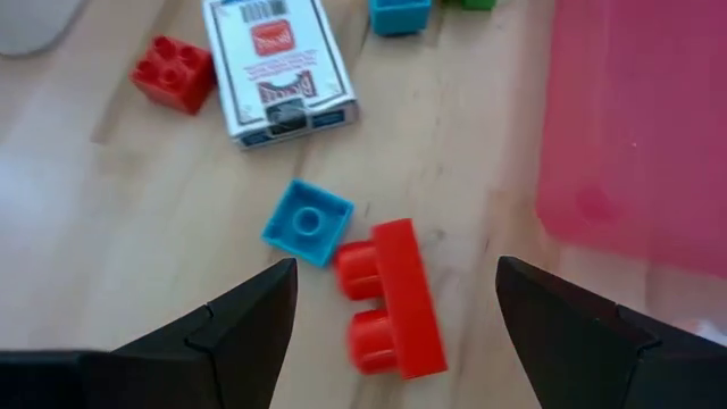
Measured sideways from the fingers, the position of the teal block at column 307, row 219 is four centimetres to the left.
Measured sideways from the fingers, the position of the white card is six centimetres to the left.
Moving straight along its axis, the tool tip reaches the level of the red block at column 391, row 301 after three centimetres.
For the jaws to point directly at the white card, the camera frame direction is up.
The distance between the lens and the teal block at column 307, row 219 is eighteen centimetres.
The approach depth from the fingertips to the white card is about eleven centimetres.
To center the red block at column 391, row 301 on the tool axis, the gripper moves zero centimetres to the left and three centimetres down.
